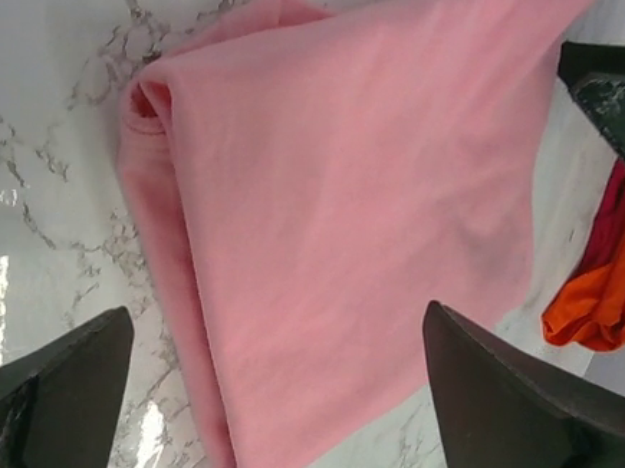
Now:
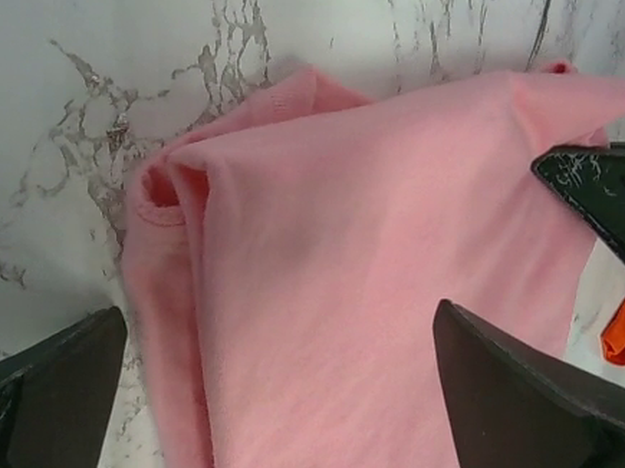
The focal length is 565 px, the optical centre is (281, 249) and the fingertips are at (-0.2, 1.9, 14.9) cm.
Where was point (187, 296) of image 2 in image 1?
[175, 198]
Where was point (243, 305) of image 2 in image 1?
[218, 206]
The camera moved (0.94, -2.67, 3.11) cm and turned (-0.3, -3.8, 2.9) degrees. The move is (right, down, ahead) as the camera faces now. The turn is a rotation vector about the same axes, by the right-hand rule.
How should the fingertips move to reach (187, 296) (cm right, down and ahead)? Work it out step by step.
Match in image 1: (175, 198)
Lens distortion: small
Corrected for the turn = (175, 198) rotated by (0.3, 3.8, -2.9) degrees = (211, 200)
Parallax in y = 200 - 296 = -96 px
Pixels from centre = 200 - 249 = -49 px
Depth = (focal length × move down - pixels from centre × move ahead) / parallax = (565 × (-2.67) - (-49) × 3.11) / (-96) = (-1508.55 - (-152.39)) / (-96) = -1356.16 / (-96) = 14.1 cm
Right of the camera = (x - centre x) × depth / focal length = (187 - 281) × 14.1 / 565 = -2.3 cm
Down from the camera = (y - centre y) × depth / focal length = (296 - 249) × 14.1 / 565 = 1.2 cm
Offset = (right, down, depth) - fingertips = (-2.3, 1.2, 14.1) - (-0.2, 1.9, 14.9) = (-2.1, -0.7, -0.8) cm
Between the fingers? maybe
